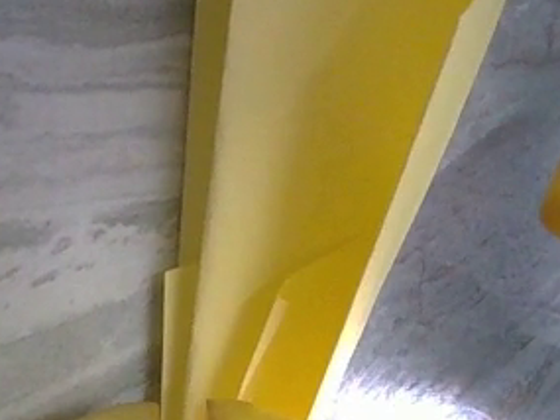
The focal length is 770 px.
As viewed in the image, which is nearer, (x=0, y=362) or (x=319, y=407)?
(x=0, y=362)

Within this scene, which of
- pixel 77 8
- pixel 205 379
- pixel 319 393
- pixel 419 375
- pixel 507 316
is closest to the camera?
pixel 77 8

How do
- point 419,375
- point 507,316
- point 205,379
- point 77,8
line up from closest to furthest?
1. point 77,8
2. point 205,379
3. point 419,375
4. point 507,316

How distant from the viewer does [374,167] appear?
0.12m

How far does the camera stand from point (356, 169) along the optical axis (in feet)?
0.39

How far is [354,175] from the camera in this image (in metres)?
0.12

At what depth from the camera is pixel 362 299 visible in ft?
0.43

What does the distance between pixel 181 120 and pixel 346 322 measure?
0.05 metres

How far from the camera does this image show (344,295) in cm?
12.4

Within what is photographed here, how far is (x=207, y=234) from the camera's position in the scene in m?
0.10

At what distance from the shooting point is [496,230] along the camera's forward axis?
0.19 metres

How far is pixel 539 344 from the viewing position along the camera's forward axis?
25.0 cm

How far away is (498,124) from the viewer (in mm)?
176

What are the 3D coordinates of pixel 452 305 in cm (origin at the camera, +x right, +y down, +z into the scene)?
(3.9, 2.1, 18.4)

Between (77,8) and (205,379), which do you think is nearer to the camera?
(77,8)

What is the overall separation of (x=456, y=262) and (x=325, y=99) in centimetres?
8.2

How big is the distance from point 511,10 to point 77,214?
0.11 m

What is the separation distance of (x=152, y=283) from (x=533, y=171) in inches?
5.16

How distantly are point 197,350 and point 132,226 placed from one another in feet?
0.07

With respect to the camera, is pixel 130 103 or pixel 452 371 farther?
pixel 452 371

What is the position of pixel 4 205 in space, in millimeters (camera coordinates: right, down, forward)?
(-28, 0, 77)

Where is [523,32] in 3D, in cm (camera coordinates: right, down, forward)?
(5.2, -3.8, 17.2)

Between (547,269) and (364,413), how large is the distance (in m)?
0.10
